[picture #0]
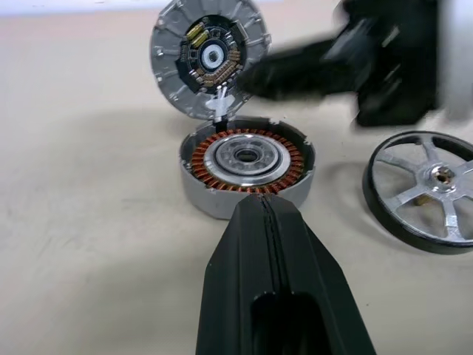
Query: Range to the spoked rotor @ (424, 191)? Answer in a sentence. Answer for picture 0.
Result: I'd say 17.3 centimetres.
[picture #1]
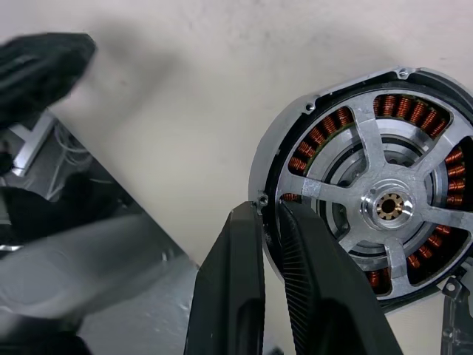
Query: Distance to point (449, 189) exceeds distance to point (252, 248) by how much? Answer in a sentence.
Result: Point (449, 189) is 2.6 centimetres farther back.
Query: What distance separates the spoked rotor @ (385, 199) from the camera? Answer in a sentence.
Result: I'd estimate 9.2 centimetres.
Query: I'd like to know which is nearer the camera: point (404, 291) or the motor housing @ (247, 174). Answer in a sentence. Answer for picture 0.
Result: The closer one is point (404, 291).
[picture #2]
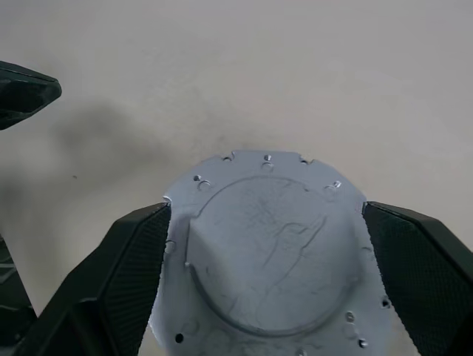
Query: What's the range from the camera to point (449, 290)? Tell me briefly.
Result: About 6.2 centimetres from the camera.
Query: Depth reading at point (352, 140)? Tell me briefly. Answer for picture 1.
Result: Looks like 9.7 centimetres.
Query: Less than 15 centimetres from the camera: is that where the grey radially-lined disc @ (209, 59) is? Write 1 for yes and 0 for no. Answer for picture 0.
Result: 0
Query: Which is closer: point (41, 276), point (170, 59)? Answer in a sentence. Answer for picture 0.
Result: Point (41, 276) is closer.
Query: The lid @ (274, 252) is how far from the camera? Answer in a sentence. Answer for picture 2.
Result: I'd say 9.4 centimetres.
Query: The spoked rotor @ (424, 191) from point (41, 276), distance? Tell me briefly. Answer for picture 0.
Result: Straight line: 22.6 centimetres.
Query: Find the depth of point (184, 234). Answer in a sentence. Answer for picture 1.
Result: That's 18.6 centimetres.
